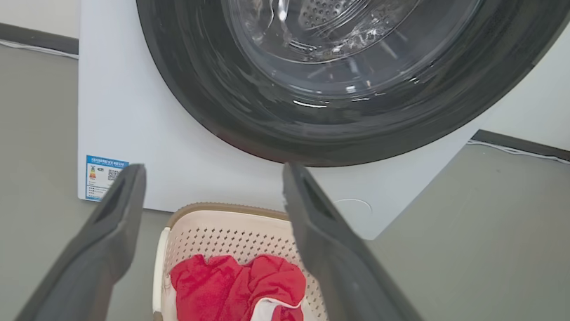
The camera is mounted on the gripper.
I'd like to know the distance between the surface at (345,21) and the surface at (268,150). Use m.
0.201 m
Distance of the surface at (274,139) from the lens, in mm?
484 mm
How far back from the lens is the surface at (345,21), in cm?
45.9 cm
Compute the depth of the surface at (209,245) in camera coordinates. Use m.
0.564 m
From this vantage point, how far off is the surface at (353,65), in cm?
48.8 cm
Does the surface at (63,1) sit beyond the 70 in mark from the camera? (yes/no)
No
